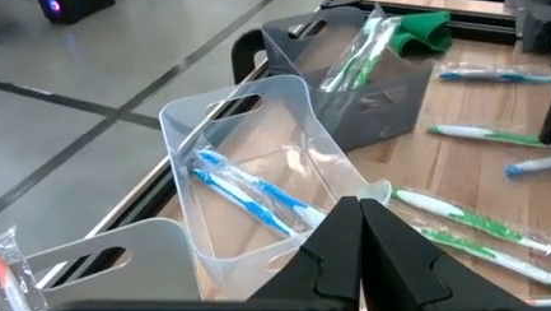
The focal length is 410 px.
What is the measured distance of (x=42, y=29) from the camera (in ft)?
10.204

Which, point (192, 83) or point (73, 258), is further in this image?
point (192, 83)

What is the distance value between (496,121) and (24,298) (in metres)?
0.462

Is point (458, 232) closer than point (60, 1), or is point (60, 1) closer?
point (458, 232)

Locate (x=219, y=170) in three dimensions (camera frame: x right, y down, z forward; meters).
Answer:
(-0.052, 0.014, 0.401)

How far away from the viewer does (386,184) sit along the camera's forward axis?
28.7 centimetres

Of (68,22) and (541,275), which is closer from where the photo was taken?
(541,275)

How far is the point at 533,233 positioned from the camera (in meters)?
0.327

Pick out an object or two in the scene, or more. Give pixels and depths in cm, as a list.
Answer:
- orange brush (1, 277): 24.9 cm

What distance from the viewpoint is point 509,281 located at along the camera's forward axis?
299 millimetres

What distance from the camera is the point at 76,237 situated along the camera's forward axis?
1.532 metres

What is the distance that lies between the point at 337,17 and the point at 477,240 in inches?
13.97

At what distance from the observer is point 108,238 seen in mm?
276

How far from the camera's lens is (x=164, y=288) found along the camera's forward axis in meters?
0.300

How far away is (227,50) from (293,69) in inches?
88.90

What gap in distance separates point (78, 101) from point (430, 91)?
216.4cm

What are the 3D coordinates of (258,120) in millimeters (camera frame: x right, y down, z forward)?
(-16, -36, 433)

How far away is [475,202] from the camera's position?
36.5 centimetres
